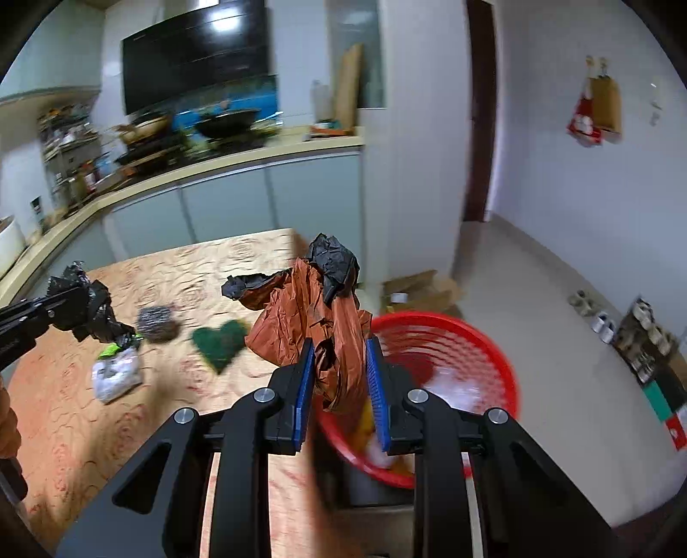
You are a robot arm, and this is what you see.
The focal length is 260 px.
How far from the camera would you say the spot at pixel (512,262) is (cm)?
153.2 cm
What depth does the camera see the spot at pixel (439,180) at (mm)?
833 mm
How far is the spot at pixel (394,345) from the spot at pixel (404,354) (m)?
0.023 m
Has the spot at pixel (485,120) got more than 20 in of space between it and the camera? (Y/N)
Y
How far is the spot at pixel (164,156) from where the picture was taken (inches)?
34.8 in
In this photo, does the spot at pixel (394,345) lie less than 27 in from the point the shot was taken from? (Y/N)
Y
